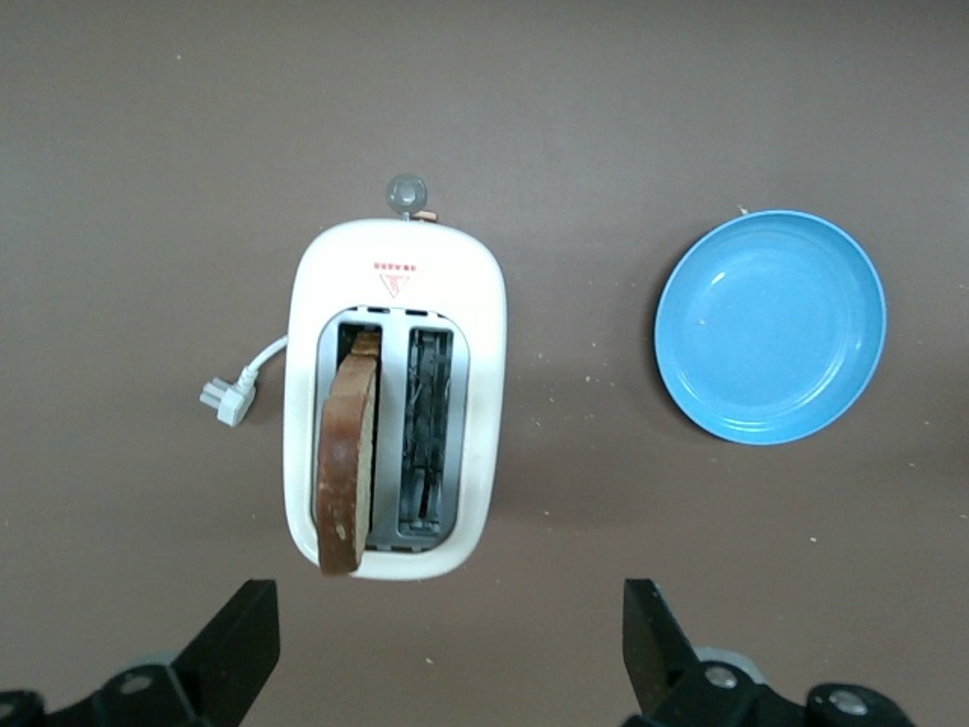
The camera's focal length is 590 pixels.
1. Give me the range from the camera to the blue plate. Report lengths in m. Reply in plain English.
Its depth is about 0.507 m.
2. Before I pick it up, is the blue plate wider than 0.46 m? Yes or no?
No
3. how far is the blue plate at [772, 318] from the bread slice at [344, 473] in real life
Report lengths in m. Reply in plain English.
About 0.402 m.
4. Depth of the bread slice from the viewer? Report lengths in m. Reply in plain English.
Maybe 0.273 m.
